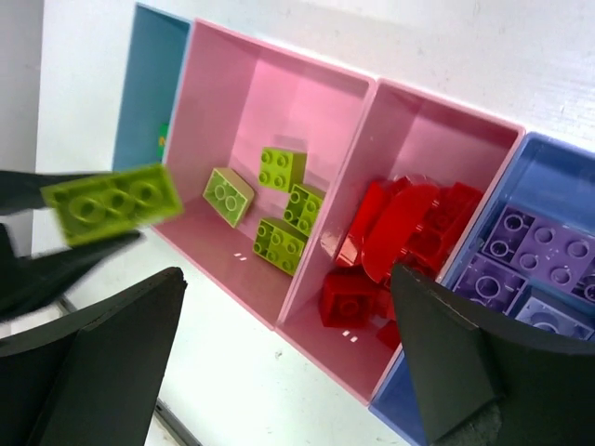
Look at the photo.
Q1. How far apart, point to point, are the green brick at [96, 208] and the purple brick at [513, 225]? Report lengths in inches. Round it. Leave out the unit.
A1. 9

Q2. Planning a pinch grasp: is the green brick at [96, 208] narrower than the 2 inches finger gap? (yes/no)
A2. yes

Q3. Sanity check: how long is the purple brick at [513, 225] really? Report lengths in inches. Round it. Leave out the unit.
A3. 1

